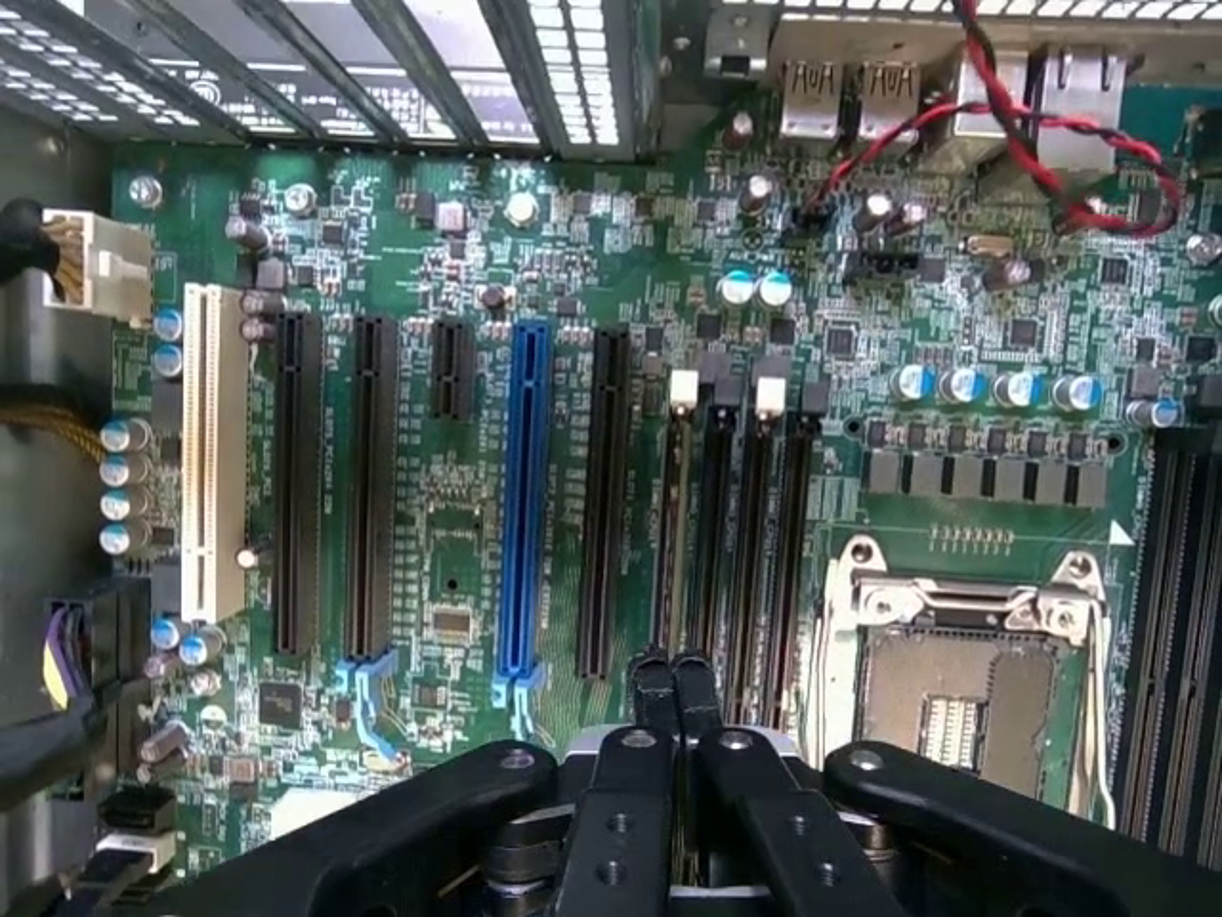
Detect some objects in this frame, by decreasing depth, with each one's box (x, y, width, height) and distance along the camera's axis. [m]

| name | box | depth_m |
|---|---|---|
| white power connector | [95, 831, 81, 44] | 0.207 |
| black expansion slot | [651, 413, 42, 240] | 0.197 |
| black expansion slot | [344, 317, 55, 342] | 0.194 |
| black memory slot | [724, 416, 49, 306] | 0.194 |
| black expansion slot | [1115, 434, 107, 435] | 0.194 |
| green motherboard | [115, 126, 1107, 749] | 0.190 |
| black expansion slot | [577, 325, 55, 353] | 0.189 |
| black expansion slot | [271, 313, 52, 342] | 0.187 |
| black expansion slot | [430, 317, 47, 105] | 0.187 |
| blue expansion slot | [493, 319, 59, 390] | 0.187 |
| white expansion slot | [181, 285, 67, 338] | 0.184 |
| black expansion slot | [687, 405, 50, 252] | 0.182 |
| black expansion slot | [760, 415, 59, 315] | 0.180 |
| white power connector | [44, 210, 109, 117] | 0.180 |

